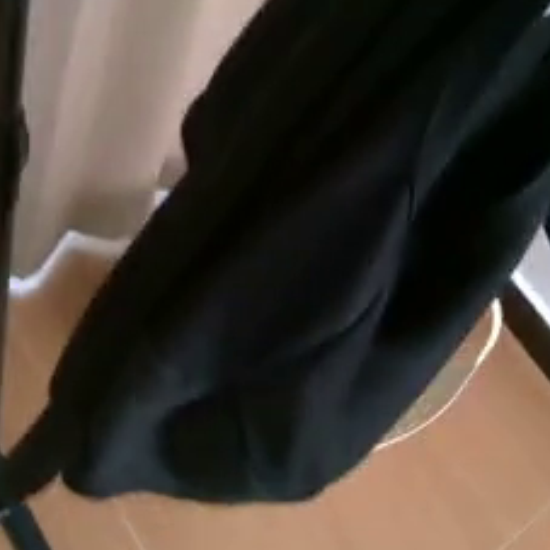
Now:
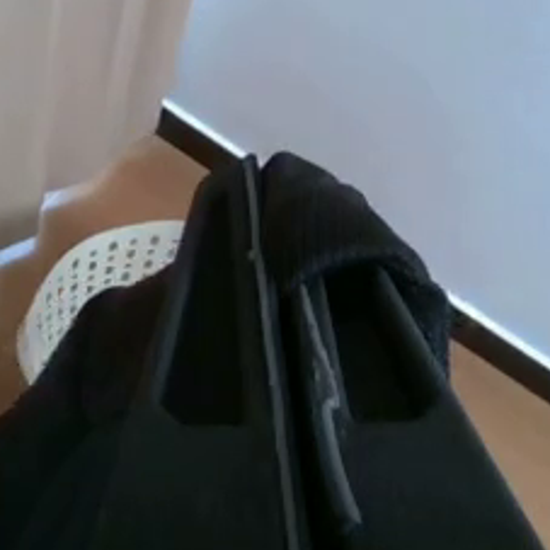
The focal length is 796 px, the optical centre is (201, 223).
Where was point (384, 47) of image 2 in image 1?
out of view
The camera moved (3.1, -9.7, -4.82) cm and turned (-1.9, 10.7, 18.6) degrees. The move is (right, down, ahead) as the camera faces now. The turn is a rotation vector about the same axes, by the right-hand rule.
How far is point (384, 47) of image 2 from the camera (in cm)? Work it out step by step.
Same point in image 1: out of view, so can't triangulate
Depth ≈ 132.9 cm
